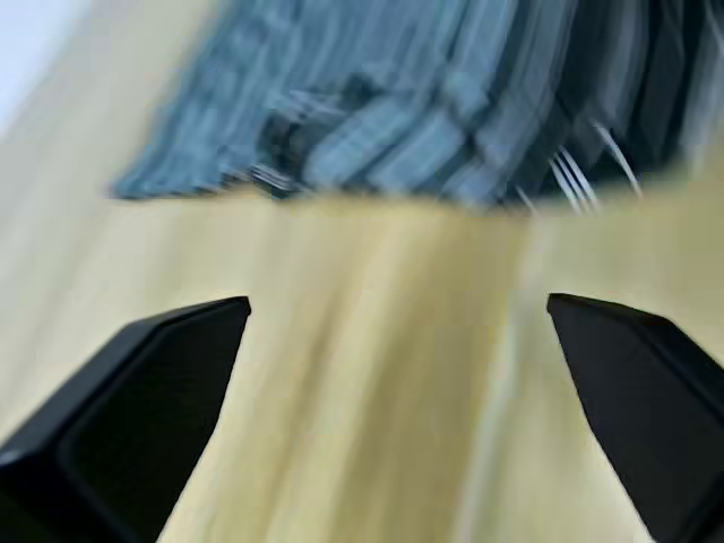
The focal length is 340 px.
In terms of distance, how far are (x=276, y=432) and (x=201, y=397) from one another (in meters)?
0.12

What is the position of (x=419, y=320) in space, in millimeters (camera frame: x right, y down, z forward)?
(23, 15, 169)

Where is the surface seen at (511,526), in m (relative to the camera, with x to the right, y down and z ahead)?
(0.050, 0.085, 0.123)

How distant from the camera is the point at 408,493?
0.462 ft

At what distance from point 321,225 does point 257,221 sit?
0.06 meters

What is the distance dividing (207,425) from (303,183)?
0.19 metres

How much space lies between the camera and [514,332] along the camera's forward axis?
14.9 centimetres

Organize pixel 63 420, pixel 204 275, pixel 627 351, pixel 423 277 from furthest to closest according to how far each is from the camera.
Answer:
pixel 204 275 > pixel 423 277 > pixel 627 351 > pixel 63 420

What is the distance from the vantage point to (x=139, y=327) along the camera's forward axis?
0.06 metres

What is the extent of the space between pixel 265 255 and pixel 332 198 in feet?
0.19

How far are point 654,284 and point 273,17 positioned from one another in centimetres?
39.6

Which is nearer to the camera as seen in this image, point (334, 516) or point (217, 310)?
point (217, 310)

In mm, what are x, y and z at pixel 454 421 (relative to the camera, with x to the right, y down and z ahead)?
(35, 56, 145)

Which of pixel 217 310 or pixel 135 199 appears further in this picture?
pixel 135 199

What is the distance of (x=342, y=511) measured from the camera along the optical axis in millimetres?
149

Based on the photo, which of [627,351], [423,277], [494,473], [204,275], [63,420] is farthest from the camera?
[204,275]

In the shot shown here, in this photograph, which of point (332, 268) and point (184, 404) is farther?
point (332, 268)

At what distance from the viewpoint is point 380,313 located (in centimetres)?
17.9

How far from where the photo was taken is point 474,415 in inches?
5.62

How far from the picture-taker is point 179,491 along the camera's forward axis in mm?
65

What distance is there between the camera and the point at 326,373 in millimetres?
179

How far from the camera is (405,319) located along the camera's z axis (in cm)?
17.2

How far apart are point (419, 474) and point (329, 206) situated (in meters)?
0.16
